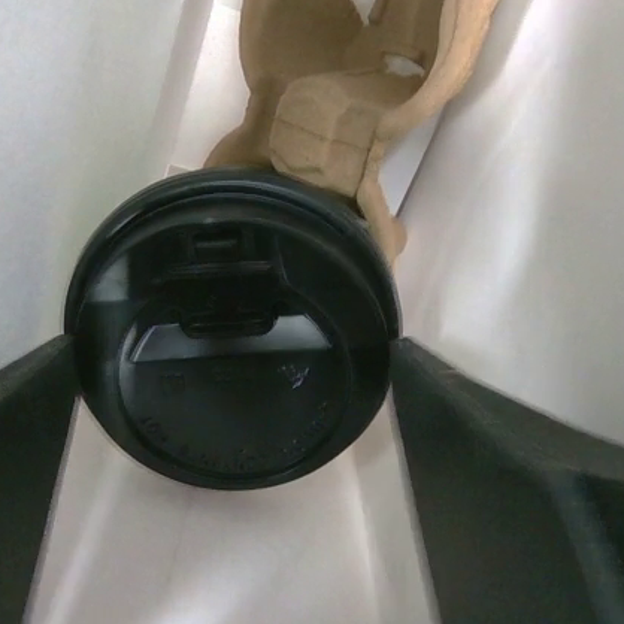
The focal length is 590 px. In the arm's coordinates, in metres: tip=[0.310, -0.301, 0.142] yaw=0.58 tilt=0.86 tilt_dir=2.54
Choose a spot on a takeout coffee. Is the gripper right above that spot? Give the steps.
Takeout coffee: at (233, 305)
Going straight down, the gripper lands at: (234, 352)
Gap right in the image ≈ 0.004 m
Gap up in the image ≈ 0.014 m
Image right, in the arm's axes = (cos(yaw), sin(yaw)) = (cos(0.58), sin(0.58)) = (0.836, 0.548)
Image up, in the arm's axes = (-sin(yaw), cos(yaw)) = (-0.548, 0.836)
Move = gap right · image right + gap up · image up = 0.004 · (0.836, 0.548) + 0.014 · (-0.548, 0.836) = (-0.004, 0.014) m
New position = tip + move = (0.310, -0.301) + (-0.004, 0.014) = (0.306, -0.287) m
Length of the move = √((-0.004)² + 0.014²) = 0.015 m
Lined up (within 0.02 m)? 0.015 < 0.02, so yes
